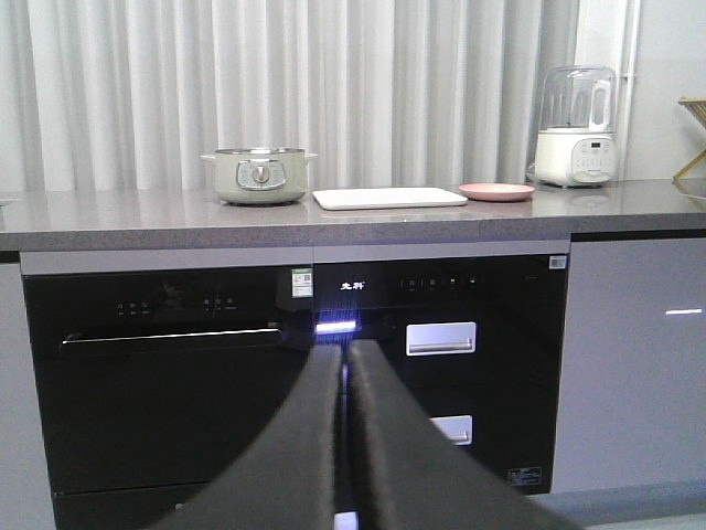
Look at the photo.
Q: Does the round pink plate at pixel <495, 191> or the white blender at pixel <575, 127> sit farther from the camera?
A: white blender
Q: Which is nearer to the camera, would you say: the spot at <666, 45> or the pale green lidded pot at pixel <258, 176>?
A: pale green lidded pot at pixel <258, 176>
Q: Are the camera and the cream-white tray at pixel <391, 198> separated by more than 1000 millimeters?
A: yes
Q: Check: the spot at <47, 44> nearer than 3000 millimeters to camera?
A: yes
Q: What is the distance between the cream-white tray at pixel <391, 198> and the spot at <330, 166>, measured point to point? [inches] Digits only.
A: 15.9
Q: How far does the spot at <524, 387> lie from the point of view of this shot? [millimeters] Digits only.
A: 1314
